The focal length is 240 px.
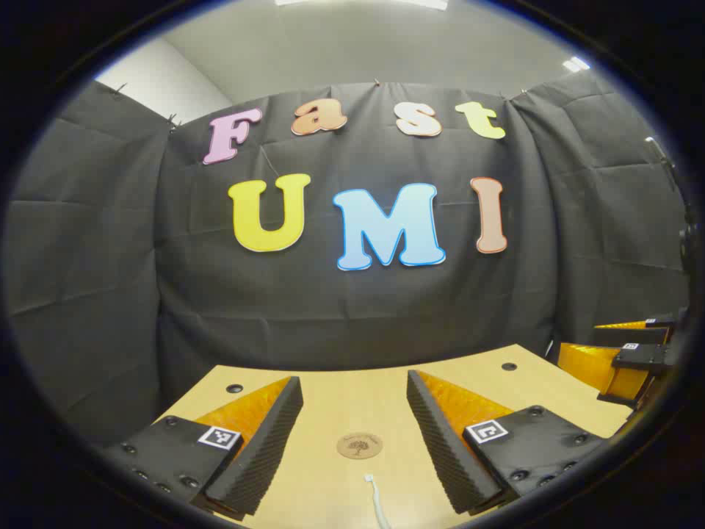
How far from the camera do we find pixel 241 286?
2.763ft

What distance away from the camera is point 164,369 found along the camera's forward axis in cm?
82.5

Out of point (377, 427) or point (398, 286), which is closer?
point (377, 427)

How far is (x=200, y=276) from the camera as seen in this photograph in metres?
0.838

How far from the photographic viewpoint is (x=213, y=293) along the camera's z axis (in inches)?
33.19

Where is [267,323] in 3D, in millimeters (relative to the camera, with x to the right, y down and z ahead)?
(-328, 258, 841)

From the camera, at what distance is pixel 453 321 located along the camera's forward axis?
82.4 cm

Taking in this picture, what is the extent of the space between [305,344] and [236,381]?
313 millimetres

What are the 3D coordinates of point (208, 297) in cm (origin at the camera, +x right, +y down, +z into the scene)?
(-60.3, 15.0, 84.3)

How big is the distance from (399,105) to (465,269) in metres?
0.799

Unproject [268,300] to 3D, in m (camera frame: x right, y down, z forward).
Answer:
(-0.320, 0.155, 0.844)

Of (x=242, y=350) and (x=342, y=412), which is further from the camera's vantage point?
(x=242, y=350)

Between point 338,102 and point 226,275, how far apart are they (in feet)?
3.091

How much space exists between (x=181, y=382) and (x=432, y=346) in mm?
1248

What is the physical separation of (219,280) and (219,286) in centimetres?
3.1

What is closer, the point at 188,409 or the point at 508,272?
the point at 188,409

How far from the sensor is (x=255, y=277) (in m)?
0.842

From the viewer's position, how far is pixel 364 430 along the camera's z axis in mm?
417

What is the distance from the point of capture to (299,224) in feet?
2.683

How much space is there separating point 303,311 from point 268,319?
5.86 inches

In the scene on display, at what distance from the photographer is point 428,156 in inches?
30.48
